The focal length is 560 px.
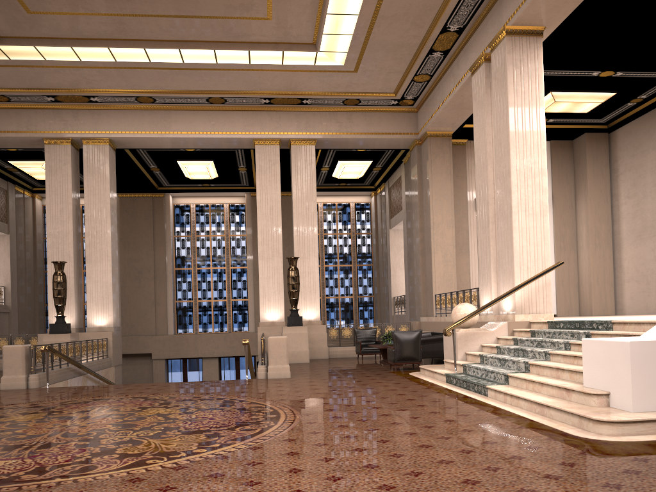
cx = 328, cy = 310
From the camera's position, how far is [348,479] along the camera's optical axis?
12.7 feet

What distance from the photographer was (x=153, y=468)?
14.3ft

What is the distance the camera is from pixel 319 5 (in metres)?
11.4

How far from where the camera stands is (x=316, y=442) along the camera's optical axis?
5.09 metres

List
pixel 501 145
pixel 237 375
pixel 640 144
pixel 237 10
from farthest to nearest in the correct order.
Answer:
1. pixel 237 375
2. pixel 640 144
3. pixel 237 10
4. pixel 501 145

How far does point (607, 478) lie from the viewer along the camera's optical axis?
3.71m

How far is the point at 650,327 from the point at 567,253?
1084cm

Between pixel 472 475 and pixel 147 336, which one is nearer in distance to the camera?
pixel 472 475

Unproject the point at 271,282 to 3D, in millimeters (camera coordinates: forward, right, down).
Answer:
(16198, -1609, -802)

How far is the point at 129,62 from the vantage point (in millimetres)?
13312

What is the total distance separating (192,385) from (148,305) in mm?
13155

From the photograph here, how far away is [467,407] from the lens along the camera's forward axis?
6785 millimetres

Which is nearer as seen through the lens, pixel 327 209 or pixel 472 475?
pixel 472 475

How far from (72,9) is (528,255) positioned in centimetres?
1011

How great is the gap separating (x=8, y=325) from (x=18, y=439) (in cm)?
1640

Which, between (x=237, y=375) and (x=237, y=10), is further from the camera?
(x=237, y=375)

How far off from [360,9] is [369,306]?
13942 mm

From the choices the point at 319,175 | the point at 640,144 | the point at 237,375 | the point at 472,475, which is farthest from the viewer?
the point at 237,375

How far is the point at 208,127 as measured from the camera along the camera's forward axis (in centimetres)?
1592

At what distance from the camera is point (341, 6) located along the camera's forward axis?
11197 mm

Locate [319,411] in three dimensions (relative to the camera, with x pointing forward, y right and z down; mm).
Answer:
(6790, -96, 1213)

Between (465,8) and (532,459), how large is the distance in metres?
10.1

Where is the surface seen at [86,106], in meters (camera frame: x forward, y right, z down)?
(15.56, -6.67, -5.63)
